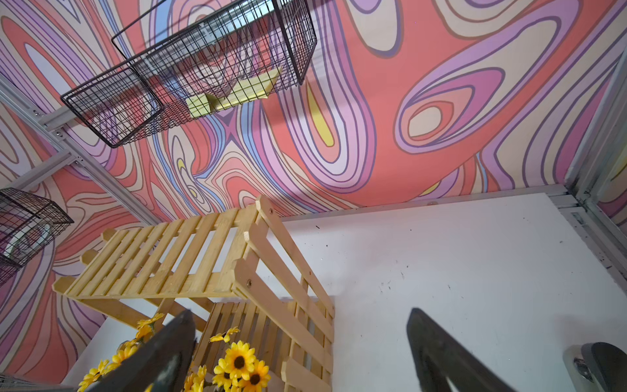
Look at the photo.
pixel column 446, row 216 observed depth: 18.9 inches.
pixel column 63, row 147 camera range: 25.3 inches.
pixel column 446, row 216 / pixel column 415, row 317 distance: 18.5 inches.
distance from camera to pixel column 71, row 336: 24.7 inches.
